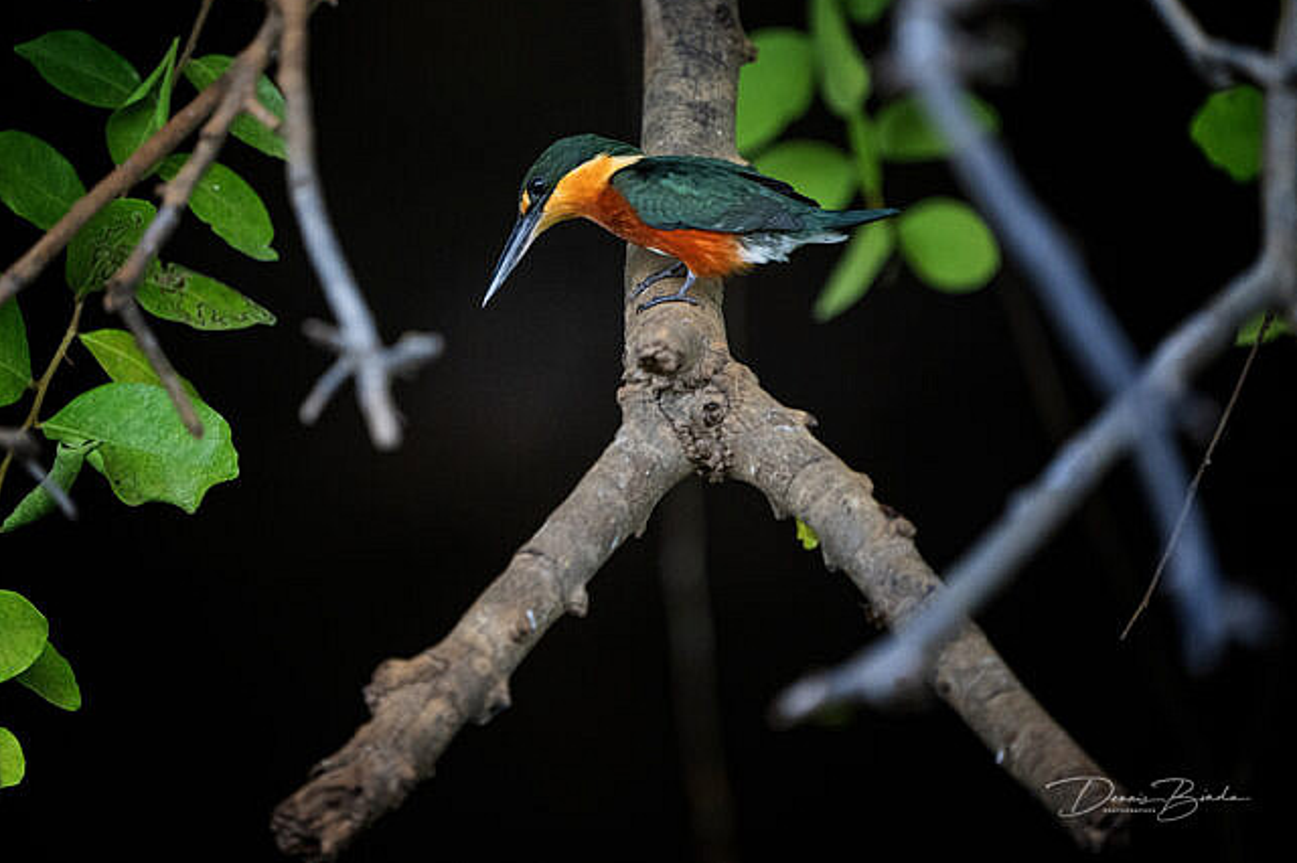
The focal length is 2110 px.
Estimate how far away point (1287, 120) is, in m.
0.409
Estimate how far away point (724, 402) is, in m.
0.637
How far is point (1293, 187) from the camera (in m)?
0.407
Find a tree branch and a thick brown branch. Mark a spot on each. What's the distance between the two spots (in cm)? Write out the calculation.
Tree branch: pixel (481, 645), depth ≈ 53.1 cm
Thick brown branch: pixel (900, 594), depth ≈ 55.7 cm
Gap in the image plane ≈ 11.0 cm
Depth gap = 55.7 - 53.1 = 2.6 cm
Straight-line distance = √(gap in the image plane² + depth gap²) = √(11.0² + 2.6²) = 11.3 cm
